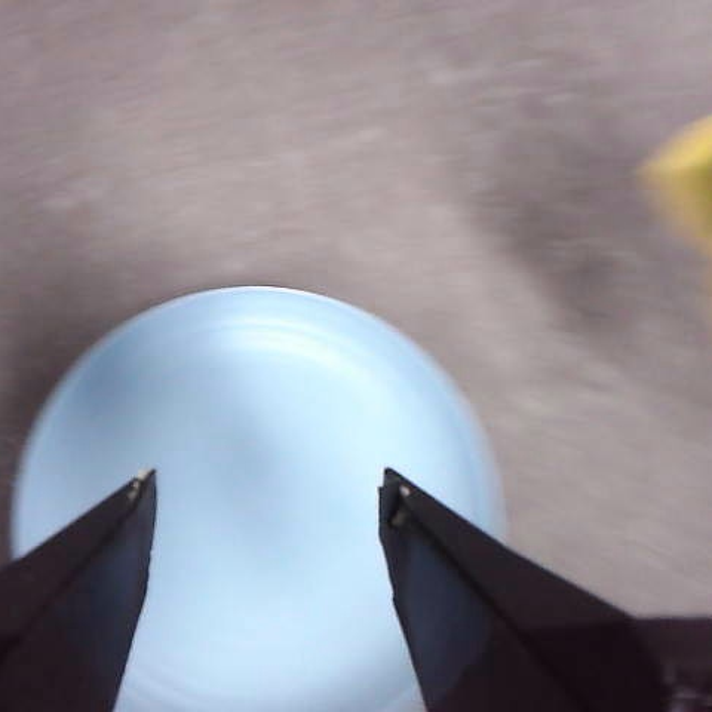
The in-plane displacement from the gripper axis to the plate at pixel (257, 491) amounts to 0.5 cm left and 8.8 cm down.
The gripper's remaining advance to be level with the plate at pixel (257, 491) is 14.3 cm.
